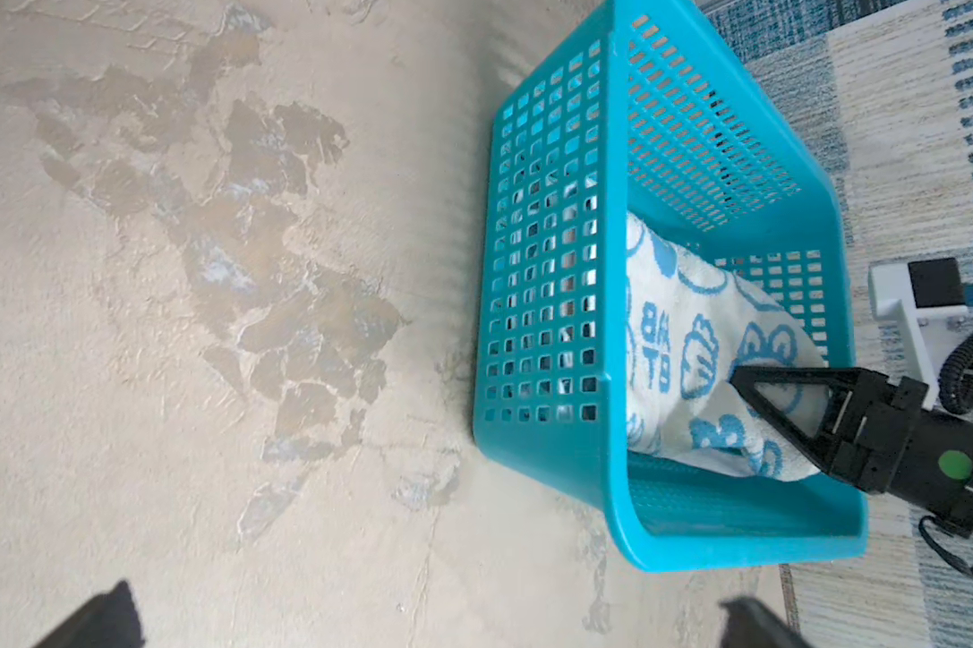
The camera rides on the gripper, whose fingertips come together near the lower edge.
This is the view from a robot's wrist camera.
How far should the end effector advance along its axis to be level with the teal plastic basket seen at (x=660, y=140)? Reply in plain English.
Answer: Estimated 33.5cm.
Please say if the teal plastic basket is on the left or right of the tool. Reply in plain English.
Answer: Right, I think.
